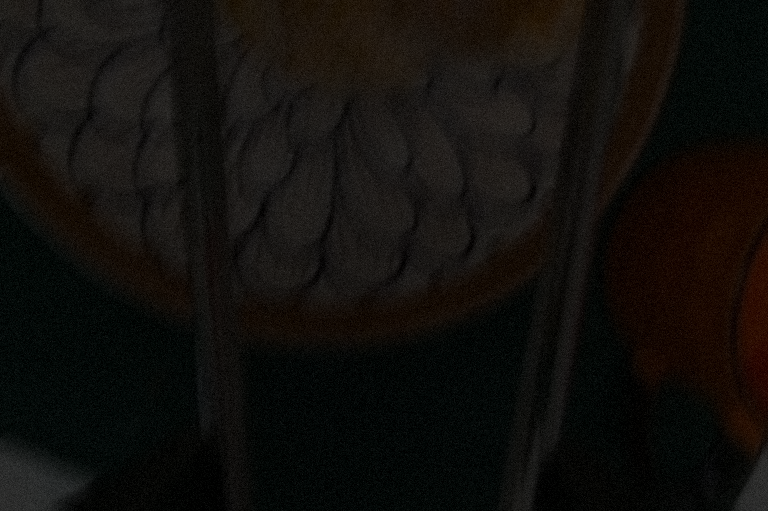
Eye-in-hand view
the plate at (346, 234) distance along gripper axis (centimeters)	12.1
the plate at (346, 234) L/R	left
